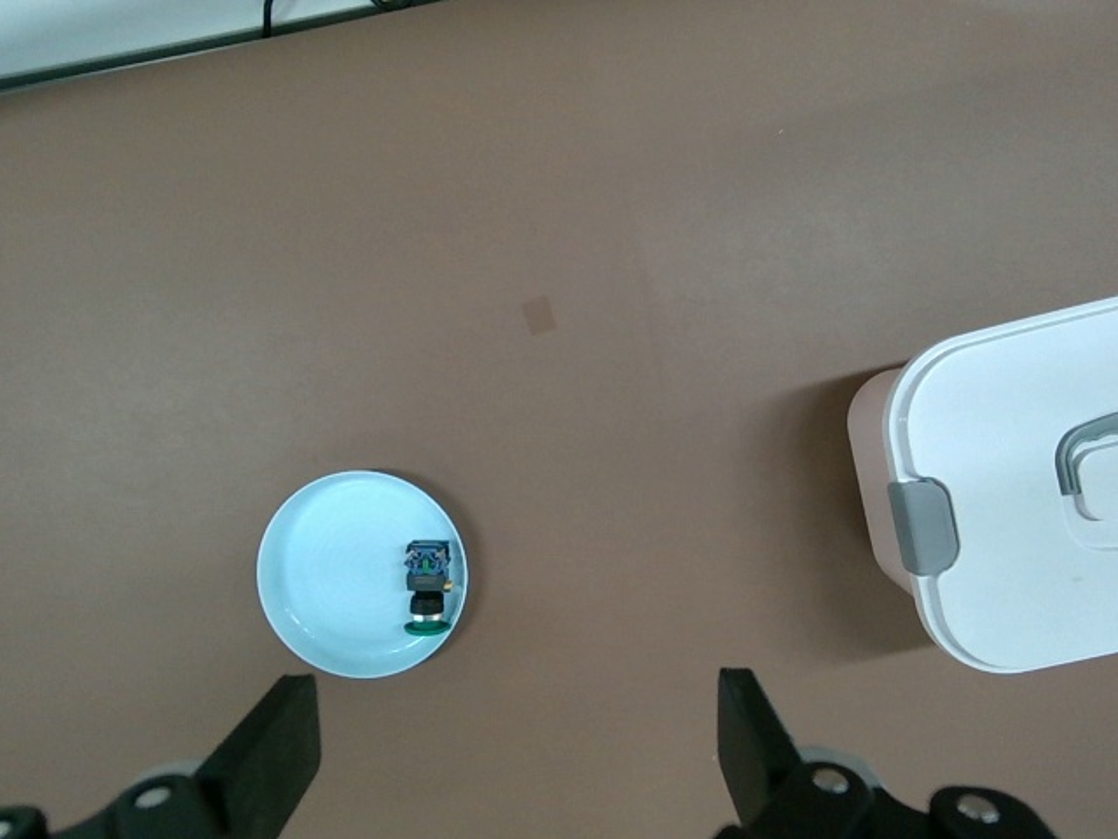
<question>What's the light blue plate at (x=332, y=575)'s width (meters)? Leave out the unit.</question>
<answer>0.183</answer>
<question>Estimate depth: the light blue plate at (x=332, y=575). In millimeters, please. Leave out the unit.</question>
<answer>602</answer>
